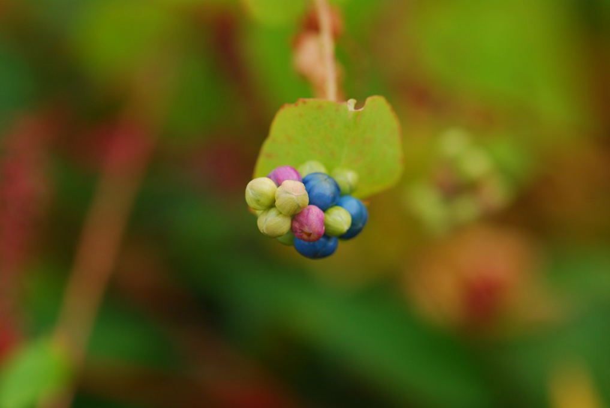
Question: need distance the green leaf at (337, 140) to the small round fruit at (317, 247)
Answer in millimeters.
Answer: Estimated: 12 mm.

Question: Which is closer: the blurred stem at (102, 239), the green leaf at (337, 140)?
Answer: Looks like the green leaf.

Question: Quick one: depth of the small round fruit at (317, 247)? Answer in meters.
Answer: Roughly 0.102 m.

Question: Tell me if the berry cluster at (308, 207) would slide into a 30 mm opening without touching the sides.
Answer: yes

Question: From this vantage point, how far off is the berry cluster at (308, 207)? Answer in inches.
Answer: Maybe 3.9 in.

